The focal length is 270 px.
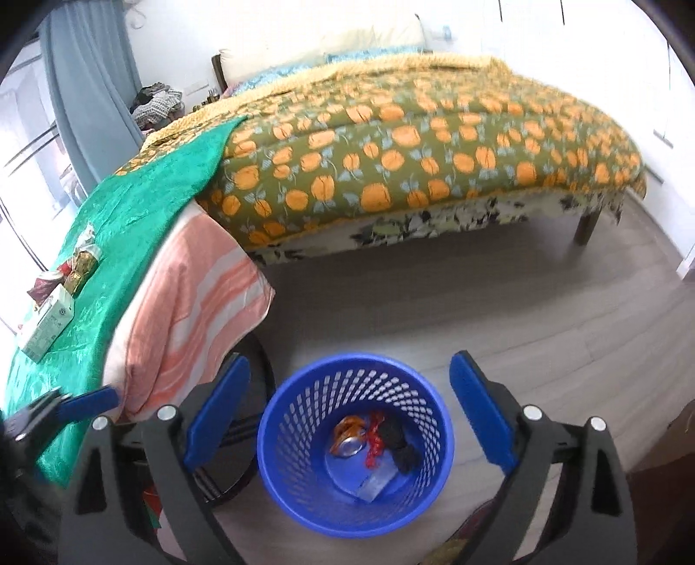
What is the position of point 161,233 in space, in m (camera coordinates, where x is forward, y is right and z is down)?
(0.254, -0.219, -0.063)

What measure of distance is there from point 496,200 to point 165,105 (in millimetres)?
2557

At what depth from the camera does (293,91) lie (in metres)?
0.81

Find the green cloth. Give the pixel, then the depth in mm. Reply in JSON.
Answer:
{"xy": [130, 226], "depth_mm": 325}

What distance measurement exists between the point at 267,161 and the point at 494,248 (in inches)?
27.72

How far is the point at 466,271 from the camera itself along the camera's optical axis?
72.4cm

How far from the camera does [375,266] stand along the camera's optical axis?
802 mm

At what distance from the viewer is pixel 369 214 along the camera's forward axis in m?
0.44

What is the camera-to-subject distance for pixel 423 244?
0.82m

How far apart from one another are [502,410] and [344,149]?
44.9 centimetres

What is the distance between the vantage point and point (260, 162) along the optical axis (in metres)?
0.43

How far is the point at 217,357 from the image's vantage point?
1.272ft

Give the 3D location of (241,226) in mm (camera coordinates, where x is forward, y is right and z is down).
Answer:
(460, -197, -113)

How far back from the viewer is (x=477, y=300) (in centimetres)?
66.0

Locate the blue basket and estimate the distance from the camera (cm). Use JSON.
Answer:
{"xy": [278, 438], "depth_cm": 33.3}

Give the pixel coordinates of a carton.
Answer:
(45, 323)

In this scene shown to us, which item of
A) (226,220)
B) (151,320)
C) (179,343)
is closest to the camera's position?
(151,320)

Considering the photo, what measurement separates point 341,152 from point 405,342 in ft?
1.48

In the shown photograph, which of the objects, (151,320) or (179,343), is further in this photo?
(179,343)
